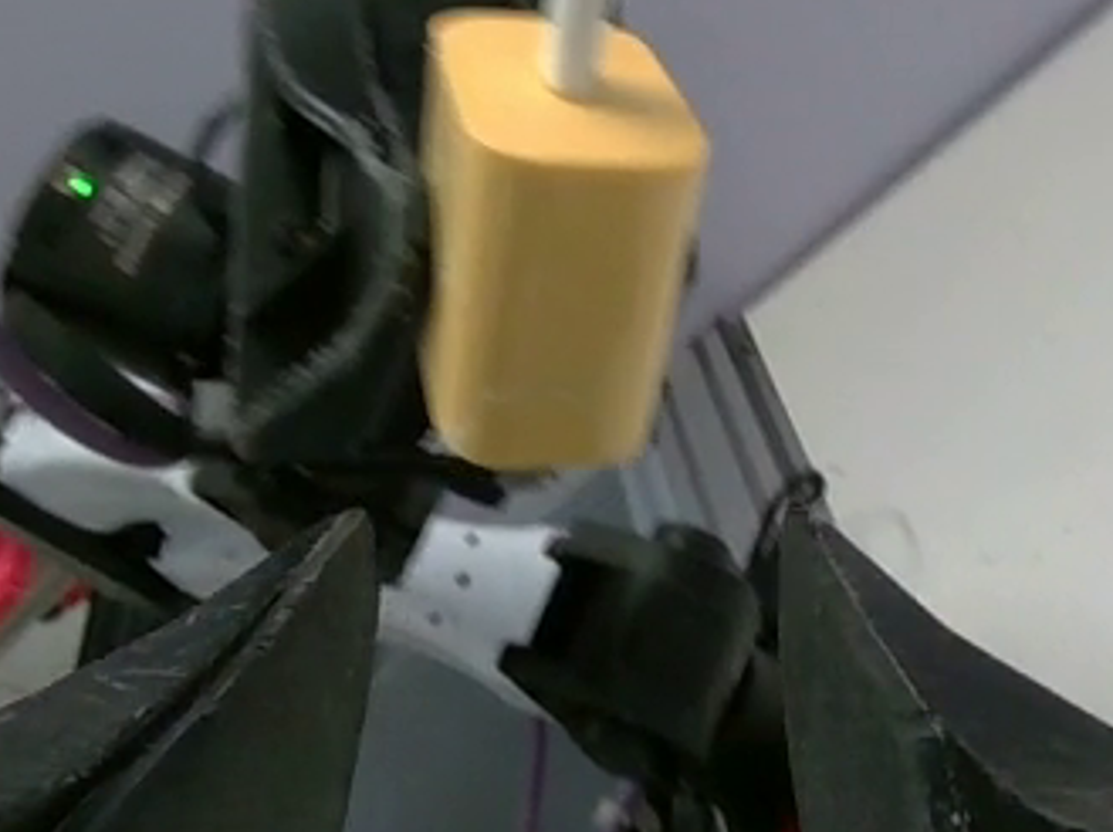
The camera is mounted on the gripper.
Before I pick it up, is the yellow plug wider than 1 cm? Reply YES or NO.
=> YES
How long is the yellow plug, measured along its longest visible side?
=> Approximately 4.7 cm
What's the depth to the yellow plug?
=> Approximately 14.8 cm
